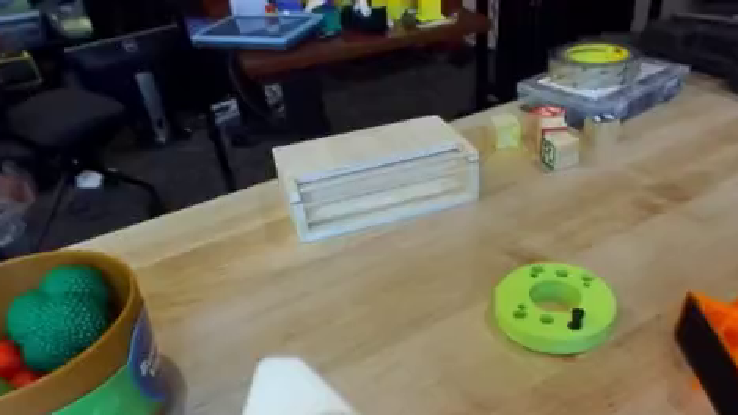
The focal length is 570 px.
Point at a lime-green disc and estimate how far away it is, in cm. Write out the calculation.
Location: (553, 299)
Endpoints: (493, 308), (616, 308)
Apparent span = 616 − 493 = 123 px
True span ≈ 8.7 cm
Depth = focal length × true span ÷ apparent span = 570 × 8.7 ÷ 123 = 40.3 cm
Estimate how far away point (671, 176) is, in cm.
58.8
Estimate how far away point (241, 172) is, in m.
2.655
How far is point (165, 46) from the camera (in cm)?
281.8
